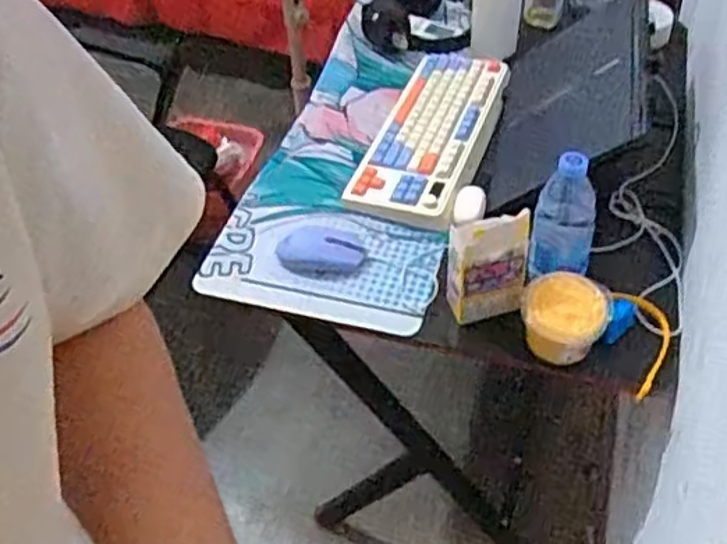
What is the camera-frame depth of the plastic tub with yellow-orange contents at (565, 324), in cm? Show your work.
Opposite edges: (565, 271), (565, 366)
True size across the view ~ 11.2 cm
Size in the image = 366 - 271 = 95 px
Focal length ~ 790 px
Distance from the camera = focal length * true size / size in the image = 790 * 11.2 / 95 = 93.1 cm
